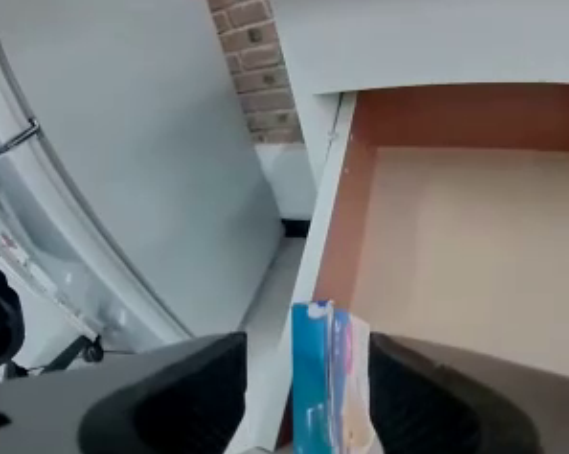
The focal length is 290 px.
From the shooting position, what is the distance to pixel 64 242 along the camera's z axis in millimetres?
388

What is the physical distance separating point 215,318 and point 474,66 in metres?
0.719

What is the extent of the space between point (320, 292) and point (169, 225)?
0.460 meters

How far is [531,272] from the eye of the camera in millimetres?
192

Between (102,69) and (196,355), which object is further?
(102,69)

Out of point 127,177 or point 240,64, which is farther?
point 240,64

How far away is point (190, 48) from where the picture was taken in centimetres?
54.9

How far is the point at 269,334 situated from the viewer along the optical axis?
784 millimetres

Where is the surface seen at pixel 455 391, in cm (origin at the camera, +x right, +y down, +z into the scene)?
(4.4, 4.5, 6.5)

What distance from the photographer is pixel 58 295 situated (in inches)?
30.04

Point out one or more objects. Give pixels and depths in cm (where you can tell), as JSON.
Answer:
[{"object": "thin blue box", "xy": [324, 405]}, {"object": "open drawer", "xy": [499, 255], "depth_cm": 20.9}]

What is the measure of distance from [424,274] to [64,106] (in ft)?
1.637

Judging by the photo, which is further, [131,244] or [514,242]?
[131,244]

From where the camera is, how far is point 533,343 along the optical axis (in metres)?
0.174

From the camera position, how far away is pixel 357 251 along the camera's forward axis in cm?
25.1

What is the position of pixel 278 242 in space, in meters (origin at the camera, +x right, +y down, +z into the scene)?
(-0.020, 0.053, 0.984)

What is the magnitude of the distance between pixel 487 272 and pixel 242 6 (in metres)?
0.757

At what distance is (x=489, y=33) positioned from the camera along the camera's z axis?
3.95 inches
